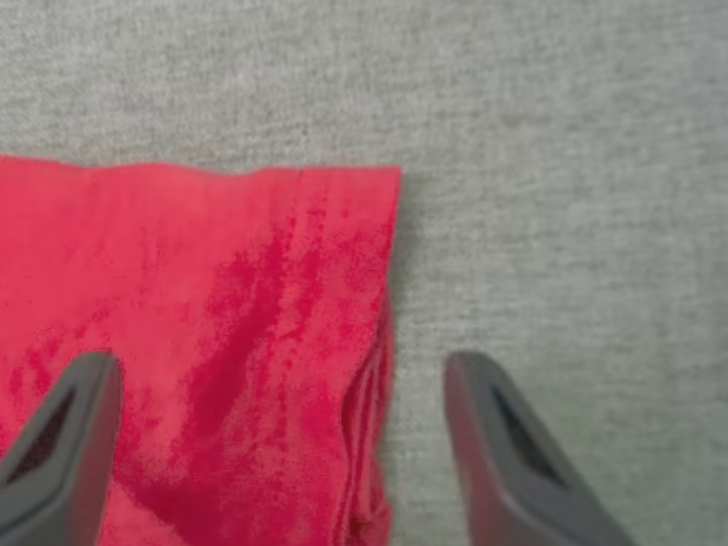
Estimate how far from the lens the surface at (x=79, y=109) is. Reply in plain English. The surface at (x=79, y=109) has a depth from the camera of 0.161 metres.
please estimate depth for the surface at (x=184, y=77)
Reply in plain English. Measured from the camera, the surface at (x=184, y=77) is 0.161 metres away.
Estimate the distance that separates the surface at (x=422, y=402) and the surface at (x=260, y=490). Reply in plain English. The segment joining the surface at (x=422, y=402) and the surface at (x=260, y=490) has a length of 0.032 metres.
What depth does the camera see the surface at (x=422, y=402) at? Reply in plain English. From the viewpoint of this photo, the surface at (x=422, y=402) is 0.144 metres away.
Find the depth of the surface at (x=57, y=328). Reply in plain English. The surface at (x=57, y=328) lies at roughly 0.143 metres from the camera.
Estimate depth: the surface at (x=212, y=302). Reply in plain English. The range from the camera to the surface at (x=212, y=302) is 0.143 metres.
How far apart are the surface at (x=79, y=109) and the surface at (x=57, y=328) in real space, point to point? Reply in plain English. The segment joining the surface at (x=79, y=109) and the surface at (x=57, y=328) has a length of 0.047 metres.
